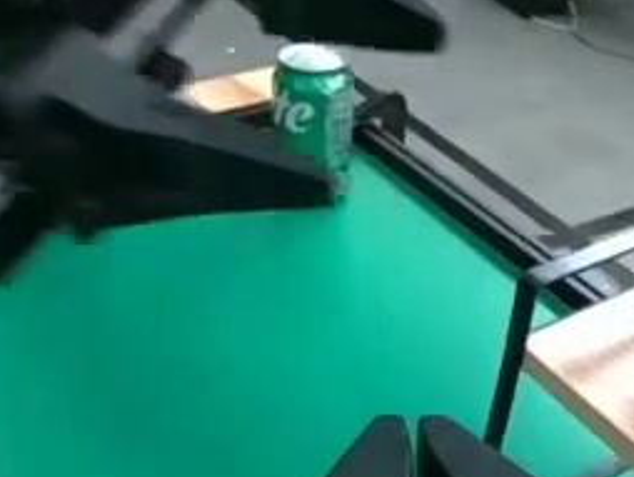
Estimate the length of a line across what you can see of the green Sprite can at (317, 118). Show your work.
Actual size ≈ 6.4 cm
Edges: (273, 118), (353, 118)
Size in the image = 353 - 273 = 80 px
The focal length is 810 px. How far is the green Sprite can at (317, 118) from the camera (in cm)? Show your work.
Distance from the camera = focal length · actual size / size in the image = 810 · 6.4 / 80 = 64.8 cm
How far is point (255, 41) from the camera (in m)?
3.090
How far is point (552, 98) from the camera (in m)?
2.830
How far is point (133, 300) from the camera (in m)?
0.587
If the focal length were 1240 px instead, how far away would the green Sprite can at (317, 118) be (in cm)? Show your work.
Distance from the camera = focal length · actual size / size in the image = 1240 · 6.4 / 80 = 99.2 cm
